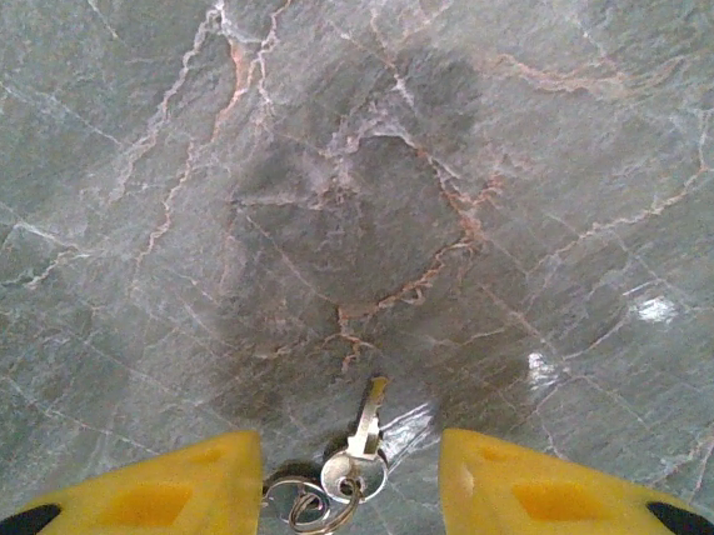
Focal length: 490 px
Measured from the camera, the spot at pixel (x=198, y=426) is 4.1 in away.
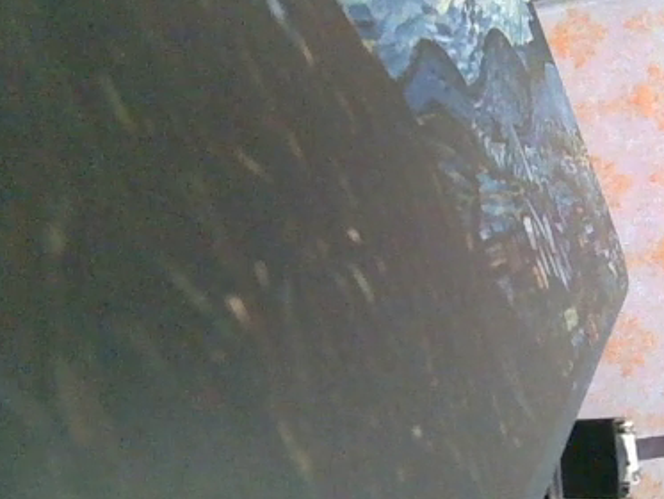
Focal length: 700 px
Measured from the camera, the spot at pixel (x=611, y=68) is 25.1 in away.
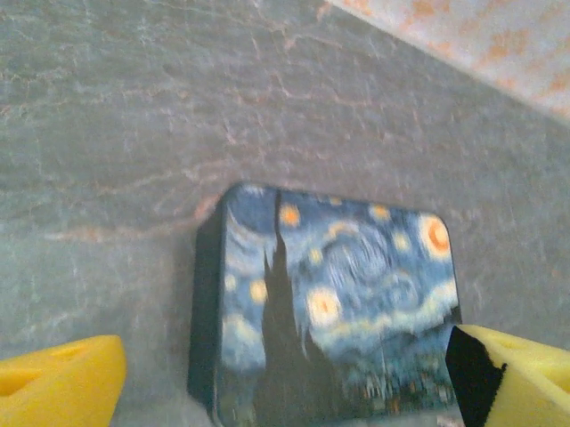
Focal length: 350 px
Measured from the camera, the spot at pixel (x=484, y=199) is 16.4 in away.
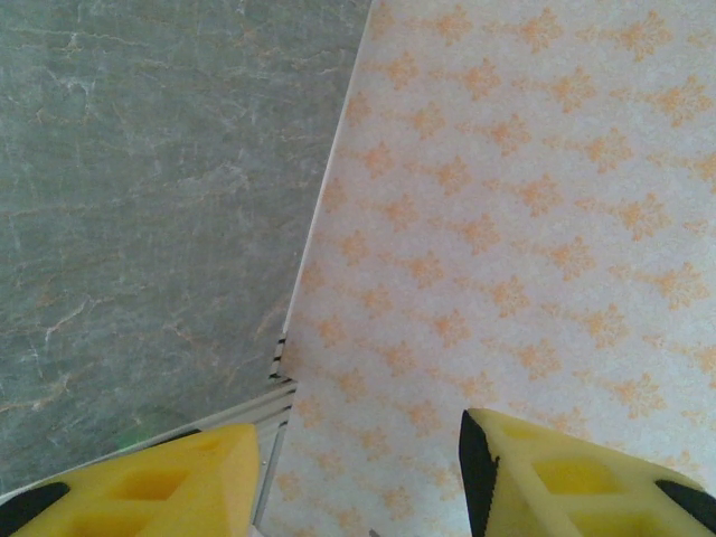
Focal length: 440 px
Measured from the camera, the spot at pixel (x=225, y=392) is 22.8 in away.
